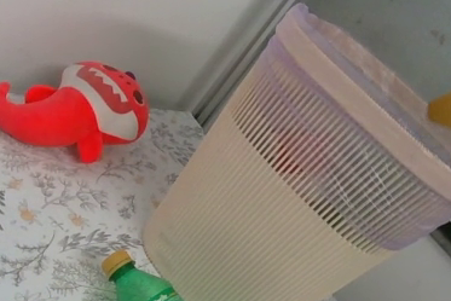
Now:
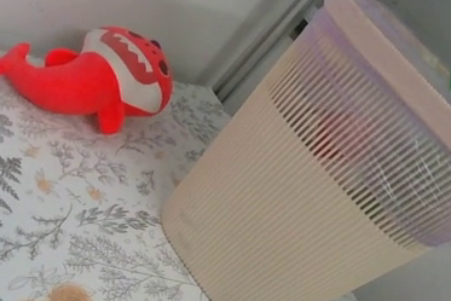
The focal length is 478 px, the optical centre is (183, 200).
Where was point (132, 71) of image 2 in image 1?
[108, 103]
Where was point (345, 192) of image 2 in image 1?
[307, 204]
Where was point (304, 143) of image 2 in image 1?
[266, 160]
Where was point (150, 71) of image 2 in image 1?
[125, 101]
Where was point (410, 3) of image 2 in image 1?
[372, 21]
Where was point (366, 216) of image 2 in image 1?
[329, 226]
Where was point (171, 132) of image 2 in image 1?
[151, 157]
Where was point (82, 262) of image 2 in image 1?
[66, 286]
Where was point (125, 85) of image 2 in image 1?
[101, 116]
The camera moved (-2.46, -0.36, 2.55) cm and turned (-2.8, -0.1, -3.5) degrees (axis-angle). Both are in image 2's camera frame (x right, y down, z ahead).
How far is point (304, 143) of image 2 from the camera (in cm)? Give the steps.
Match in image 1: (266, 160)
Lens distortion: small
With the camera's turn undone = (266, 160) rotated by (2.8, 0.1, 3.5) degrees = (270, 142)
Parallax in x = 270 - 304 = -34 px
Pixels from centre = 270 - 183 = 87 px
Depth = (focal length * move right - pixels from centre * move ahead) / parallax = (478 * (-2.46) - 87 * 2.55) / (-34) = (-1175.88 - 221.85) / (-34) = -1397.73 / (-34) = 41.1 cm
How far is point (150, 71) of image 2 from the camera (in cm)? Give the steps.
Match in image 1: (125, 101)
Lens distortion: small
With the camera's turn undone = (125, 101) rotated by (2.8, 0.1, 3.5) degrees = (132, 73)
Parallax in x = 132 - 150 = -18 px
Pixels from centre = 132 - 183 = -51 px
Depth = (focal length * move right - pixels from centre * move ahead) / parallax = (478 * (-2.46) - (-51) * 2.55) / (-18) = (-1175.88 - (-130.05)) / (-18) = -1045.83 / (-18) = 58.1 cm
